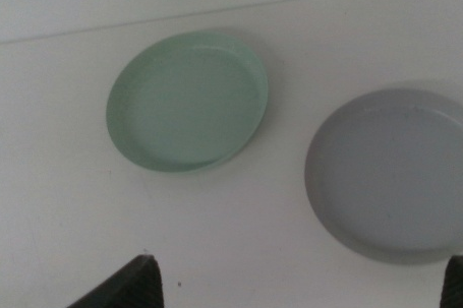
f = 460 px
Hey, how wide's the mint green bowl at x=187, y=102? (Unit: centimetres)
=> 19.2
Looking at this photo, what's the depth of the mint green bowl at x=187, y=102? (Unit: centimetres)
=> 54.7
